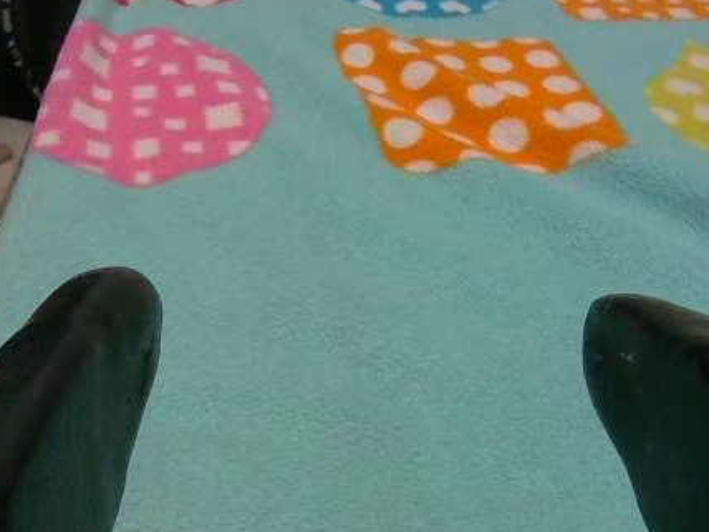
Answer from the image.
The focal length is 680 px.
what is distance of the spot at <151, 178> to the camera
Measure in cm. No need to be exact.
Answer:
approx. 29 centimeters
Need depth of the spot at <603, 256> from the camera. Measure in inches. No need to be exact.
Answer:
approx. 11 inches
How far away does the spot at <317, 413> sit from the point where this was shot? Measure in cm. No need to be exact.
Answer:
approx. 21 centimeters
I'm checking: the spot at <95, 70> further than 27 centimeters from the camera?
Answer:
yes
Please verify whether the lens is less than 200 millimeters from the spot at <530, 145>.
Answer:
no
